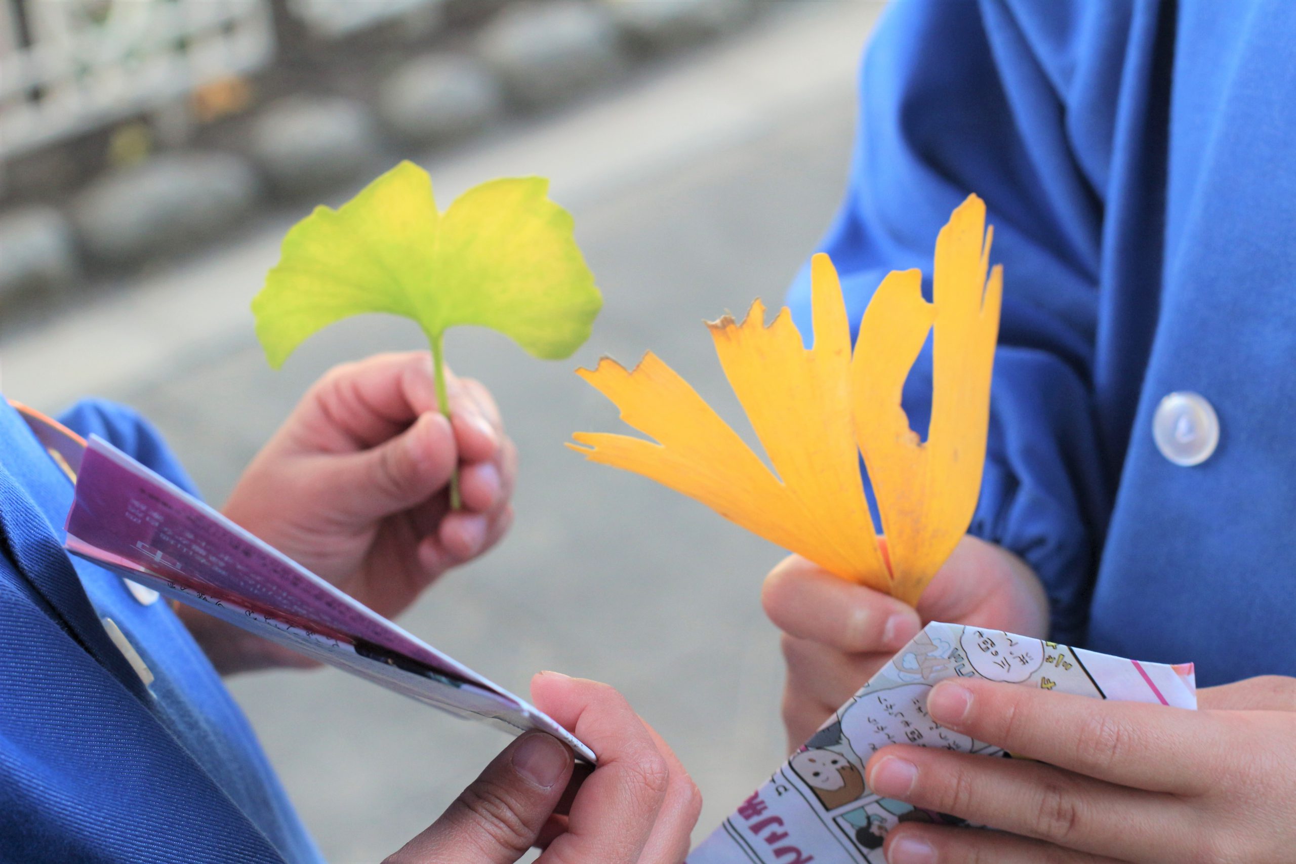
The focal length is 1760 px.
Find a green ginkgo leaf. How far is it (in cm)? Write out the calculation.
Location: (433, 269)
Edges: (270, 271), (589, 269)
Size in the image = sqrt((589 - 270)^2 + (271 - 269)^2) = 319 px
Actual size: about 7.9 cm
Distance = focal length * actual size / size in the image = 1760 * 7.9 / 319 = 43.6 cm
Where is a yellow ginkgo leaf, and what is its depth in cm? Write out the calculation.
Location: (834, 417)
Edges: (573, 448), (989, 367)
Size in the image = sqrt((989 - 573)^2 + (448 - 367)^2) = 424 px
Actual size: about 9.9 cm
Distance = focal length * actual size / size in the image = 1760 * 9.9 / 424 = 41.1 cm
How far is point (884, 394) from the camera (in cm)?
40.7
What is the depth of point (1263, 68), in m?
0.442
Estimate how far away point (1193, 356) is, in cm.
45.9
